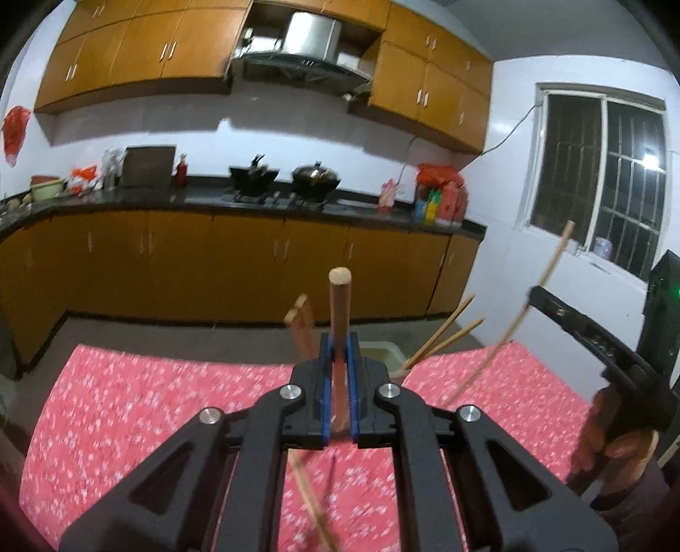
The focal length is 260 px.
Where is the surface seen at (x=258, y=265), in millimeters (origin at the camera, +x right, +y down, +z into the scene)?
(-439, -64, 1375)

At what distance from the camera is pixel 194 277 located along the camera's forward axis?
126.9 cm

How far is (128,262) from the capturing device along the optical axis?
1083 mm

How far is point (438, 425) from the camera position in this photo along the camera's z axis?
6.6cm

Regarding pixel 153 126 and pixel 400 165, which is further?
pixel 400 165

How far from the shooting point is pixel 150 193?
1193 millimetres

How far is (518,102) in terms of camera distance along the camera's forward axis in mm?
1360

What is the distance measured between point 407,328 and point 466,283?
66.1cm

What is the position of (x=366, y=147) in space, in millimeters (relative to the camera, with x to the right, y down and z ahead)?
(209, -1006, 1854)

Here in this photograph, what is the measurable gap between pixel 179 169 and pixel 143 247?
25.26 inches

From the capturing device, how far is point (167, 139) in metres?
1.33

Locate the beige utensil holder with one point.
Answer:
(383, 359)

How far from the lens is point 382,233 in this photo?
1559mm

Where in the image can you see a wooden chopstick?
(339, 305)

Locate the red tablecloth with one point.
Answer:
(128, 408)

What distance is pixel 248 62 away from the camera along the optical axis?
1032 millimetres

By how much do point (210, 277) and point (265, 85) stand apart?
136.5 cm

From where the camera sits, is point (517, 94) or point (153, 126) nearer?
point (153, 126)

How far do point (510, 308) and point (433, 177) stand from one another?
3.959 ft
